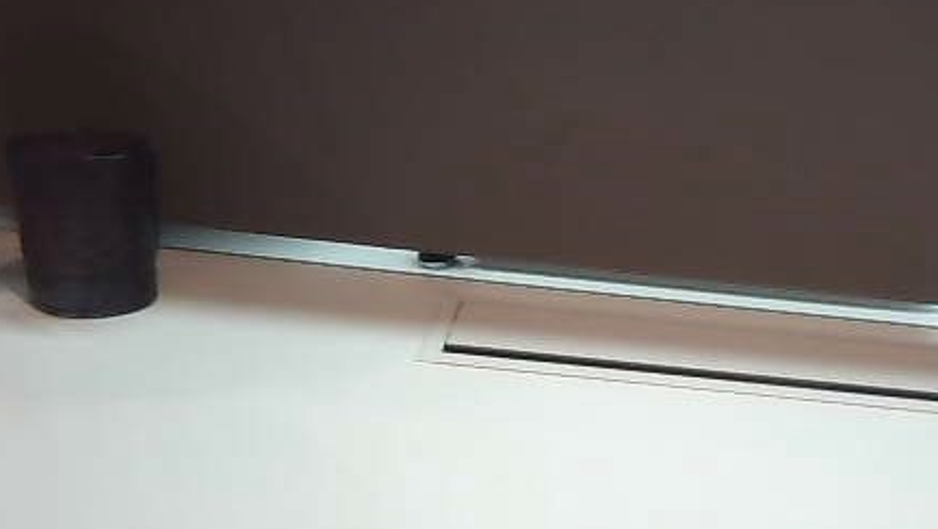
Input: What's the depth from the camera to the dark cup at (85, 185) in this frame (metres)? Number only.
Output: 0.581
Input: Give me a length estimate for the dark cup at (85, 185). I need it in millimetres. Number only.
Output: 111
